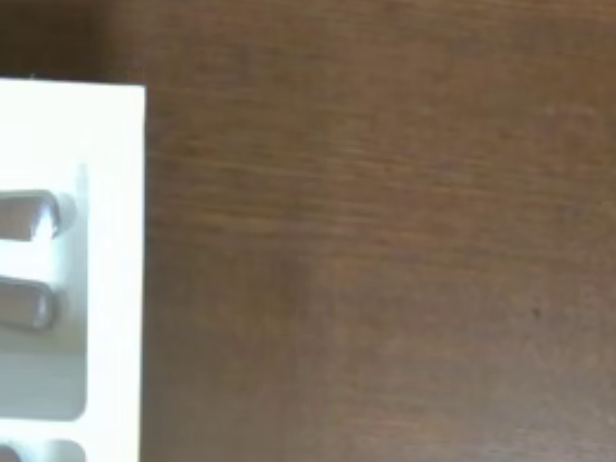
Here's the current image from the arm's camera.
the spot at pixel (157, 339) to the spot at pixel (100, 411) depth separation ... 4.6cm
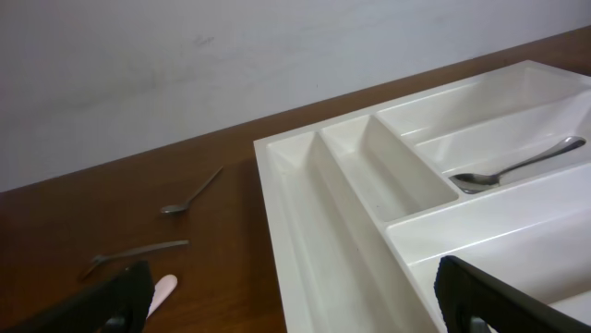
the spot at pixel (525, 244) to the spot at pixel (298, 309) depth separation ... 7.1cm
